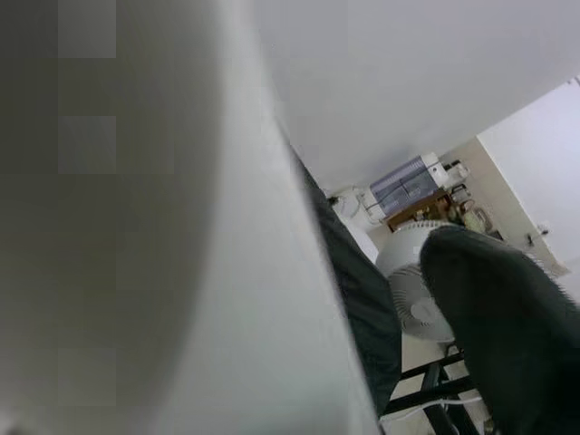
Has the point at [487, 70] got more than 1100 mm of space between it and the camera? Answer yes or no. no
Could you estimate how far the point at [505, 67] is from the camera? 906 mm
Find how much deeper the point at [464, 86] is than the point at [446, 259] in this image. 807 mm
